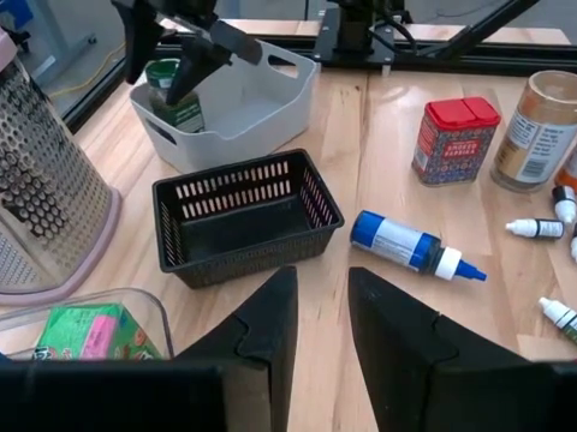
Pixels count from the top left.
<question>For a person facing the camera, which one is on their right, the red paprika can at 460,120 or the green-lidded jar at 183,114?</question>
<answer>The green-lidded jar</answer>
<question>A curtain drawn sideways across the camera's view hides the red paprika can at 460,120 sooner than the green-lidded jar at 183,114. Was it drawn from the right or left?</question>
<answer>Right</answer>
